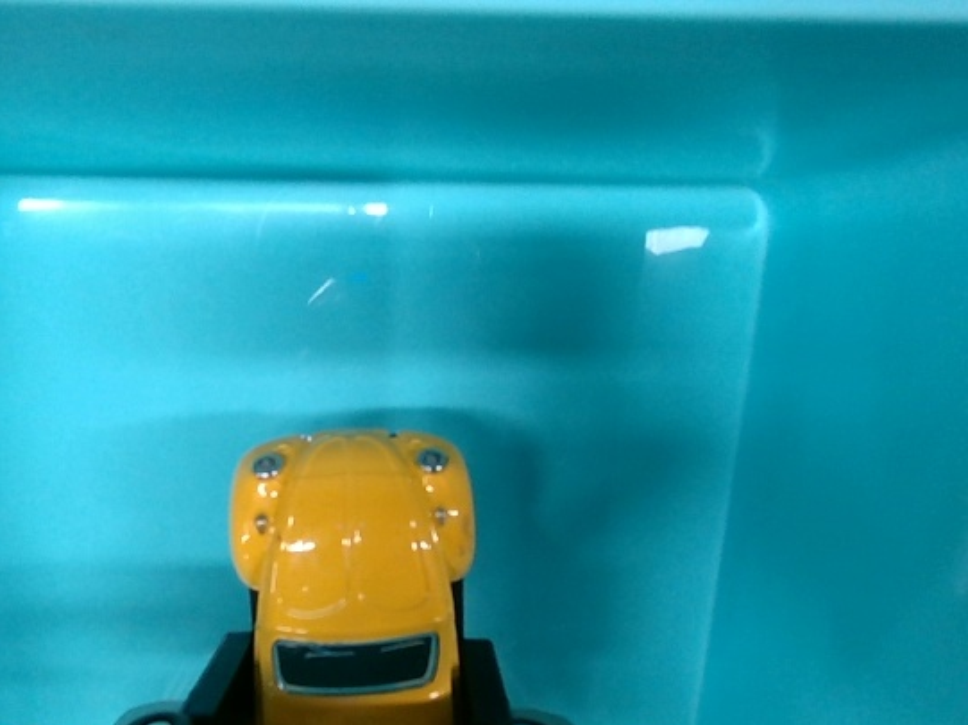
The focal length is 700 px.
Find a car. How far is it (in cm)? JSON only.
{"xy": [353, 520], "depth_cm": 13.2}
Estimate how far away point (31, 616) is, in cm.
19.6
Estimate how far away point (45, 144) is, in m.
0.138
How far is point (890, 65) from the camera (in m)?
0.088
